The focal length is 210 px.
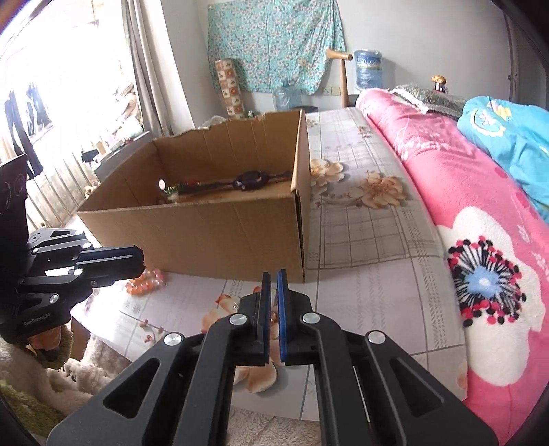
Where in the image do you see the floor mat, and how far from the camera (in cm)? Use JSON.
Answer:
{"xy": [371, 220], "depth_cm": 23.9}

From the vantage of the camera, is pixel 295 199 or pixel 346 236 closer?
pixel 295 199

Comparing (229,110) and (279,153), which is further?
(229,110)

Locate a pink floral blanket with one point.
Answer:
(463, 206)

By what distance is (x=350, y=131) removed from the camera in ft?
1.498

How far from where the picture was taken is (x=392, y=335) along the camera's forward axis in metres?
0.137

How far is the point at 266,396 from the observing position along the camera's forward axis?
0.133 m

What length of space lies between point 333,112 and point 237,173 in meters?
0.463

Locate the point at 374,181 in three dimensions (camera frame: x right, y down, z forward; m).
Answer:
(0.156, -0.069, 0.289)

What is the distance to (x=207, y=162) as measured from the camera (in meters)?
0.365

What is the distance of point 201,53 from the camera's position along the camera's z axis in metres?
1.477

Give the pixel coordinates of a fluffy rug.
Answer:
(69, 371)

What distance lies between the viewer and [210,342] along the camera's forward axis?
2.57 inches

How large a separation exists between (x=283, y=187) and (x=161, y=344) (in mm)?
297

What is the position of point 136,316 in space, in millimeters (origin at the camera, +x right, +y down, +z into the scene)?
(-168, 111, 204)

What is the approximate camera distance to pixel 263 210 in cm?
14.0

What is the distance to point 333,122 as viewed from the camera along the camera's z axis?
1.755ft

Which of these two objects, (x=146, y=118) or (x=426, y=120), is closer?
(x=426, y=120)

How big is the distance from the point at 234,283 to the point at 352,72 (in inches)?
83.81

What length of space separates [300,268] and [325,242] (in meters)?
0.066
